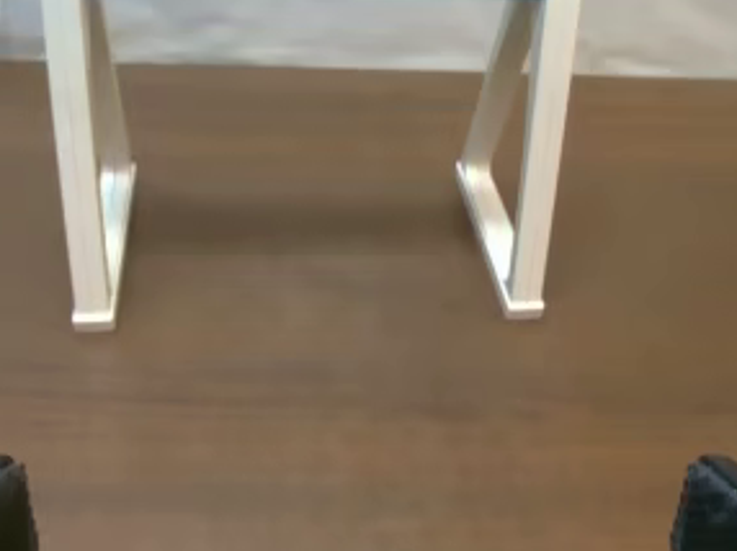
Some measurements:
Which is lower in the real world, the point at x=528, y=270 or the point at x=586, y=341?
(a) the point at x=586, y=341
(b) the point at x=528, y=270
(a) the point at x=586, y=341
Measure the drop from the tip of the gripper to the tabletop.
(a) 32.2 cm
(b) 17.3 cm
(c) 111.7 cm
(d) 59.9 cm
(a) 32.2 cm
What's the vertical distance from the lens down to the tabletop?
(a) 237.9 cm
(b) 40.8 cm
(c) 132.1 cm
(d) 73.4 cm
(b) 40.8 cm
